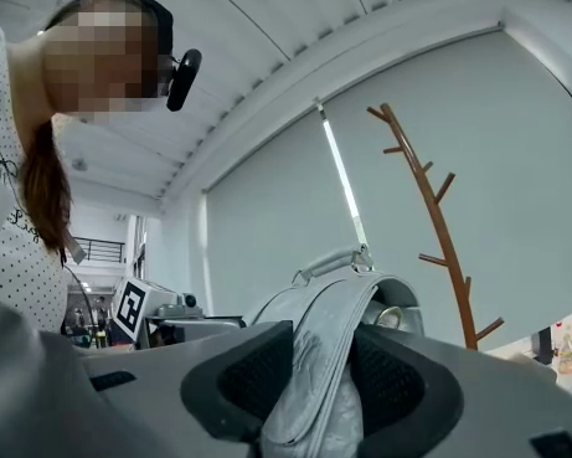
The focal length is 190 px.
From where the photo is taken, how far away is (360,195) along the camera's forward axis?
40.25 inches

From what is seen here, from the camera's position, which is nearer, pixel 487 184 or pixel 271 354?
pixel 271 354

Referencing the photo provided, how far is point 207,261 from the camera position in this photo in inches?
77.69

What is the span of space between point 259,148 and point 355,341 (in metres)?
1.82

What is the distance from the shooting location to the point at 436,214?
0.40m

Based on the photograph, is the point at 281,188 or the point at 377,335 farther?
the point at 281,188

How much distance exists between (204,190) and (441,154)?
7.563 feet

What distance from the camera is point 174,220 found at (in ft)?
7.66

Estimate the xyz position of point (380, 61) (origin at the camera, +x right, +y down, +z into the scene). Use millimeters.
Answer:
(616, -1220, 968)

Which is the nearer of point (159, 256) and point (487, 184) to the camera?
point (487, 184)

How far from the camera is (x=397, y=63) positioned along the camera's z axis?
945 mm

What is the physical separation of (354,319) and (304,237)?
1.14 meters

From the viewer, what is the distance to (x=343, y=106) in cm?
118.9

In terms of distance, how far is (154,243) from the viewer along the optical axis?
2.83 metres

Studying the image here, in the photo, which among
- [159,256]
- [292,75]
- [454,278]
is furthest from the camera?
[159,256]

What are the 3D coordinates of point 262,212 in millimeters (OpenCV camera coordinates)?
(-191, -129, 1520)

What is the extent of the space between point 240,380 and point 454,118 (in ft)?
4.38

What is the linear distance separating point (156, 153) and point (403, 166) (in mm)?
2393

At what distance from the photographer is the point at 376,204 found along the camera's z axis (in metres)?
0.95

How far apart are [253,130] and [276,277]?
128.0 centimetres

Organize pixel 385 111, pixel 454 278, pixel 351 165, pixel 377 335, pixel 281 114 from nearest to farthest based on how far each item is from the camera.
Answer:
1. pixel 377 335
2. pixel 454 278
3. pixel 385 111
4. pixel 351 165
5. pixel 281 114

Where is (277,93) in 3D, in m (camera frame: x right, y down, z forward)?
(-0.107, -1.103, 1.363)

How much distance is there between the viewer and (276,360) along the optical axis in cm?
8.8
